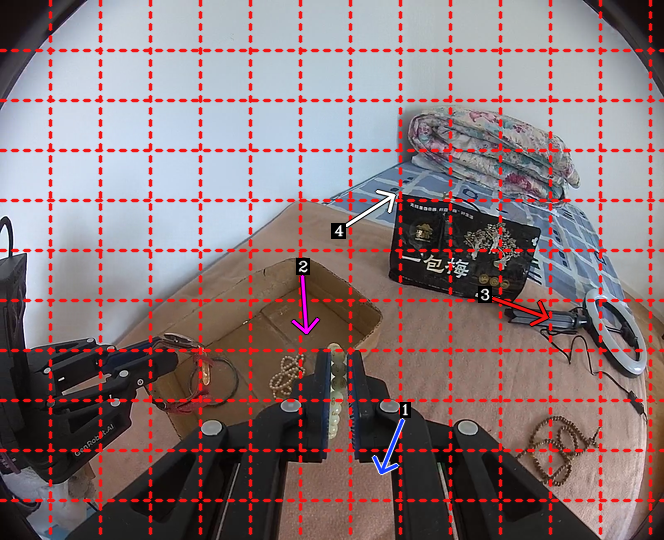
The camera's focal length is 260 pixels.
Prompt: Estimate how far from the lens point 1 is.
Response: 8.3 inches

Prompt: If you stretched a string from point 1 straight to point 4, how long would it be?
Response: 28.4 inches

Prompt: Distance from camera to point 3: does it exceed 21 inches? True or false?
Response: False

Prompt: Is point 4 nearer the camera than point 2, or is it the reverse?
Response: Point 2

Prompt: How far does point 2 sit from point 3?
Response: 15.7 inches

